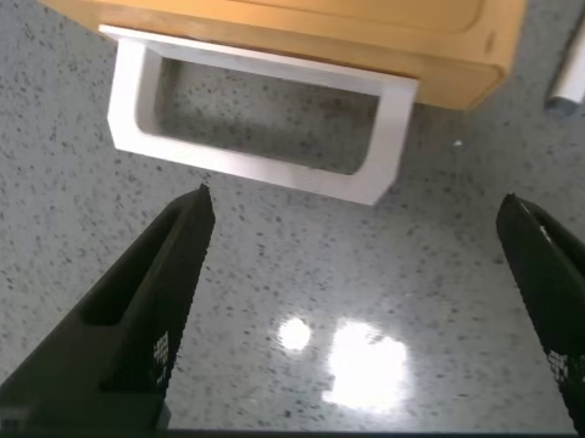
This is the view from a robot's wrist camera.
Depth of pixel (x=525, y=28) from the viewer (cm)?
19.7 cm from the camera.

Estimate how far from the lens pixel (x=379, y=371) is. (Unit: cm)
22.5 cm or so.

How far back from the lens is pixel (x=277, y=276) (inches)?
9.3 in or so.

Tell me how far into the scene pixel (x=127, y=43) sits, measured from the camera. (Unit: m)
0.199 m or so.

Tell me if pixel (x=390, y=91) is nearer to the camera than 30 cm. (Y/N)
Y

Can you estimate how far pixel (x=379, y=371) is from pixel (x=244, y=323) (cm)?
roughly 8.5 cm

